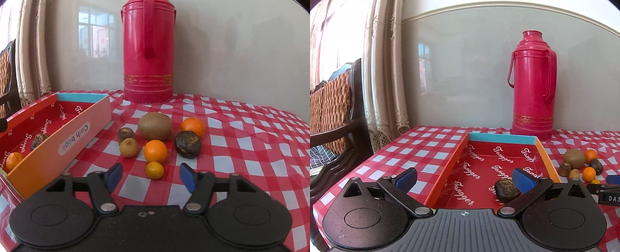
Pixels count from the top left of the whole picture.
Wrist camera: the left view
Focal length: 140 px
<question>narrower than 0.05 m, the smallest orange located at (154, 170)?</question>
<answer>yep</answer>
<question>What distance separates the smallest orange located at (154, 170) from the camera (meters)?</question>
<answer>0.163</answer>
